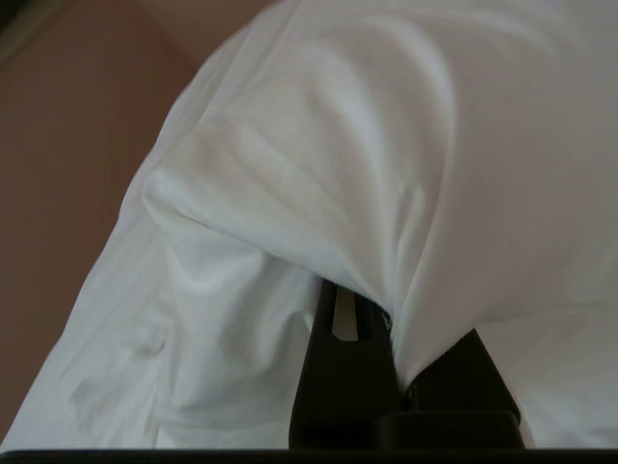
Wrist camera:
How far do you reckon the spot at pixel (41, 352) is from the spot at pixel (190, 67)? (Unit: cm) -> ~143 cm
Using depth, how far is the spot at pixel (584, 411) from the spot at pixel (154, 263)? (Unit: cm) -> ~80 cm
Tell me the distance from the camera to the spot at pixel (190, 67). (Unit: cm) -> ~216 cm
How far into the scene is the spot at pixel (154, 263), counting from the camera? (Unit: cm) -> ~89 cm
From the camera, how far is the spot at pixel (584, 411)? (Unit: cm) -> ~30 cm
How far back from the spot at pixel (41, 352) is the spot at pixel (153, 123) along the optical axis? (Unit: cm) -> ~41 cm
